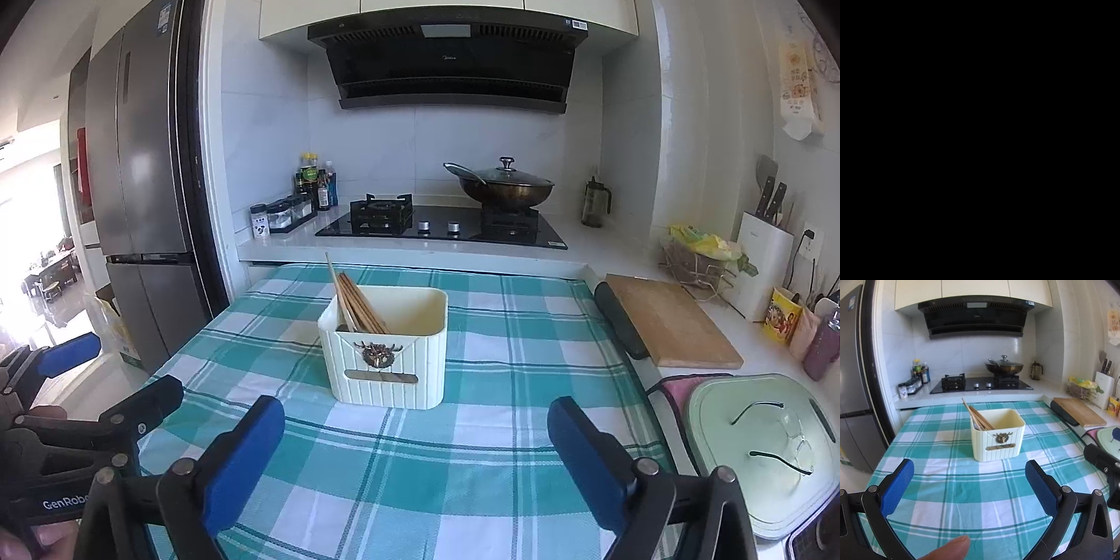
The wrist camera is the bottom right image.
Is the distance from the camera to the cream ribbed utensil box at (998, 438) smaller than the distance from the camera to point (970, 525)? No.
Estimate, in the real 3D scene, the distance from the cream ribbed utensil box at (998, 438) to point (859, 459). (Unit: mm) I'd say 1510 mm.
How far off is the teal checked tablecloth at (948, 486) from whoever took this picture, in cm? I'd say 33.4 cm.
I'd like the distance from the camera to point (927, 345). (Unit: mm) It's roughly 1092 mm from the lens.
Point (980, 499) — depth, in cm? Its depth is about 30.1 cm.
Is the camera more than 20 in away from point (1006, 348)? Yes.
